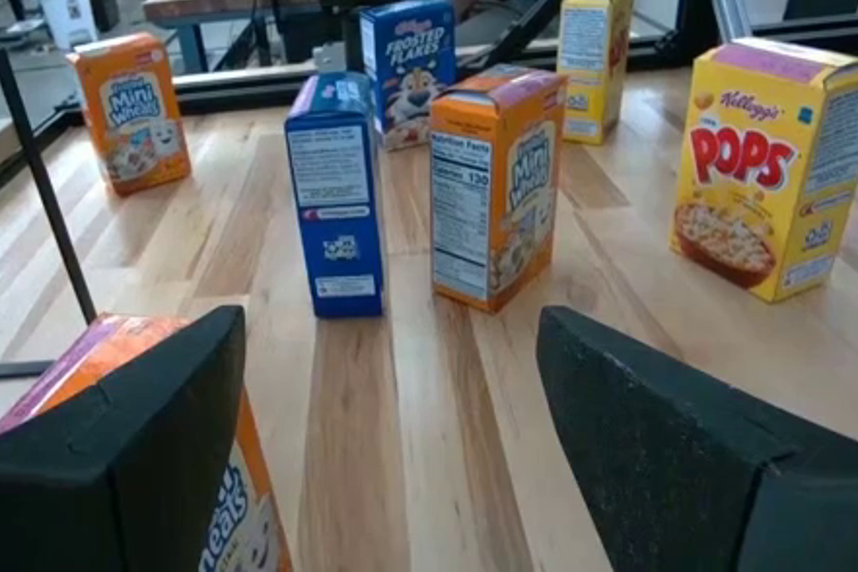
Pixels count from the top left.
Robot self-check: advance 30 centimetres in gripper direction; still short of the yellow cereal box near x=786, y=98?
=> nope
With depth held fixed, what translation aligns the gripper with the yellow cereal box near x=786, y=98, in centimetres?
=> right: 20.3 centimetres, up: 1.1 centimetres
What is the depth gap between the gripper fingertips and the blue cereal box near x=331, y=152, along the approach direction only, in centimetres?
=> 21.6 centimetres
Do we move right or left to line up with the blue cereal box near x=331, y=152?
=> left
